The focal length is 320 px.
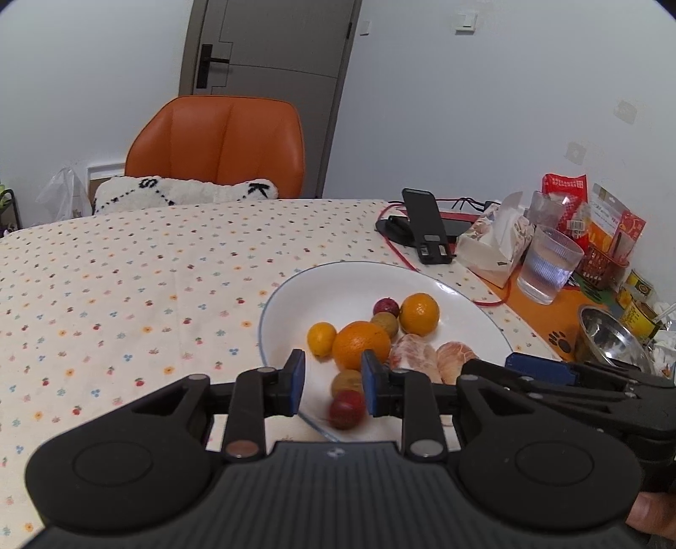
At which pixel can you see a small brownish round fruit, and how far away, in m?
[347, 381], 0.199 m

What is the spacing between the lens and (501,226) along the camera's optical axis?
39.1 cm

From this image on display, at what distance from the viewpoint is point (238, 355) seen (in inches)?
9.19

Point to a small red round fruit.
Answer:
(347,409)

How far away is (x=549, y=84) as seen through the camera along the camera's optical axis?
0.61 metres

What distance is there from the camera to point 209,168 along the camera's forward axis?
72.9 centimetres

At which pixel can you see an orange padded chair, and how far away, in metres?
(220, 143), 0.713 metres

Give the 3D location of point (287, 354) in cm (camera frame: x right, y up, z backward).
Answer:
(-3.4, -5.1, -21.6)

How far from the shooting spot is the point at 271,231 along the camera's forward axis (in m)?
0.41

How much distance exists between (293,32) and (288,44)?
75mm

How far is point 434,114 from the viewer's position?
1.03m

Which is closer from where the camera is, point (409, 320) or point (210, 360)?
point (210, 360)

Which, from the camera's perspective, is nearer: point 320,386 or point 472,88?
point 320,386

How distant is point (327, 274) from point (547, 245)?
0.33 meters

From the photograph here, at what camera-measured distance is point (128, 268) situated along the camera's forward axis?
0.29 m

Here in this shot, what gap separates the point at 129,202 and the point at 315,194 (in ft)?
4.63

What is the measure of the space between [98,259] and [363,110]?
1466 mm

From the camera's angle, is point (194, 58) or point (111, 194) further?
point (194, 58)

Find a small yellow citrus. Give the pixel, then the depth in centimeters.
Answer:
(320, 338), 23.2 centimeters

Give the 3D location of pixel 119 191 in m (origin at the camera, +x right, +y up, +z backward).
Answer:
(-0.511, 0.214, -0.594)

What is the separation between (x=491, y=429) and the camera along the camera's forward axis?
0.06 metres
